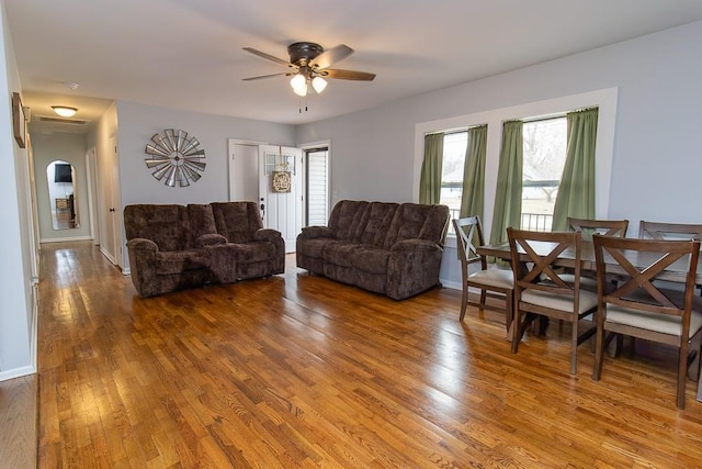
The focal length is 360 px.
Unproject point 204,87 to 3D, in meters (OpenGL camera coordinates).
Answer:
(-1.80, 1.80, -4.41)

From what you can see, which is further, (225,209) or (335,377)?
(225,209)

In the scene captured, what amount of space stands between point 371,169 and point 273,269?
2.14 metres

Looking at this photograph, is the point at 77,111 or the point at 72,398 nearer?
the point at 72,398

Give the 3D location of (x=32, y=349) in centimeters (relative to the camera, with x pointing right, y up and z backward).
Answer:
(-219, -79, -247)

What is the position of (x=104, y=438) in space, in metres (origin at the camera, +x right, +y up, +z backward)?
(-1.23, -1.02, -1.79)

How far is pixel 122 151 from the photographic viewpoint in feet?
17.0

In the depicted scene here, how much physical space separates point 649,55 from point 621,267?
2.04m

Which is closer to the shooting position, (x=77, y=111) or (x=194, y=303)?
(x=194, y=303)

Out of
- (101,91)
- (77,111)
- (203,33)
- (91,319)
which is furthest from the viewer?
(77,111)

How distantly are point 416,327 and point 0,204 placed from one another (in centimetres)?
310

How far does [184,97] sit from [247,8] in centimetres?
287

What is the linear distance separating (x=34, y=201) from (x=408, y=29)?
25.1 ft

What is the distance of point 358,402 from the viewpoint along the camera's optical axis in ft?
6.94

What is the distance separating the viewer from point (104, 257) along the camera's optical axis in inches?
259

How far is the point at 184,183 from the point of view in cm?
579

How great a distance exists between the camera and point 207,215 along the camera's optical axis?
506cm

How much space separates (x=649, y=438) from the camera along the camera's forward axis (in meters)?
1.81

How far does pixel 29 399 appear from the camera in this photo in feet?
6.79

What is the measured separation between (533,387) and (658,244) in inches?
43.2

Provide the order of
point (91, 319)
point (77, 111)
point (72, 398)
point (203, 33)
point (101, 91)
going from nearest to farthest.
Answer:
point (72, 398) < point (203, 33) < point (91, 319) < point (101, 91) < point (77, 111)

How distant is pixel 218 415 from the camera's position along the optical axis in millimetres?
1977

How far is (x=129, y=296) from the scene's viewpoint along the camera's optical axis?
13.9 ft
